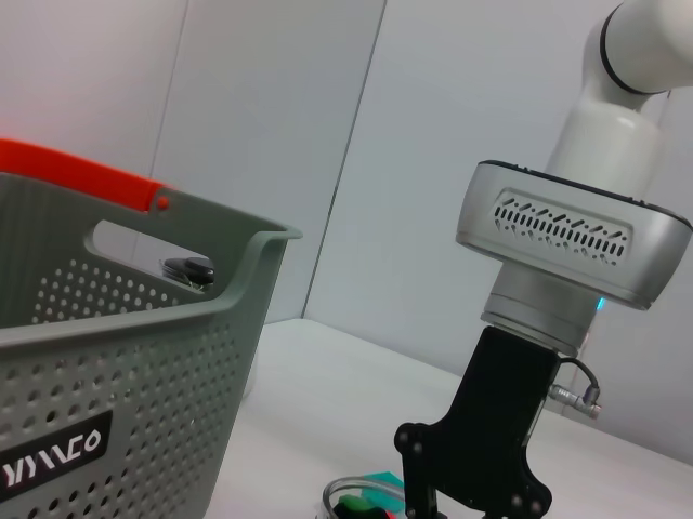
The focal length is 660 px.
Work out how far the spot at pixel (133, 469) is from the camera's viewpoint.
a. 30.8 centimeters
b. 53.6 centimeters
a. 30.8 centimeters
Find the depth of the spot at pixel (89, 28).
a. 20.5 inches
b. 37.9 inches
a. 20.5 inches
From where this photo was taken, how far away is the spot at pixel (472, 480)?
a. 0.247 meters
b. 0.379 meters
b. 0.379 meters
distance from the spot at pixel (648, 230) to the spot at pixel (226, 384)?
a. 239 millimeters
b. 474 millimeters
a. 239 millimeters
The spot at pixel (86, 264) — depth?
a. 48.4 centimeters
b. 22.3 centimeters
a. 48.4 centimeters
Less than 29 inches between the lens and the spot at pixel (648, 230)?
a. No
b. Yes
b. Yes
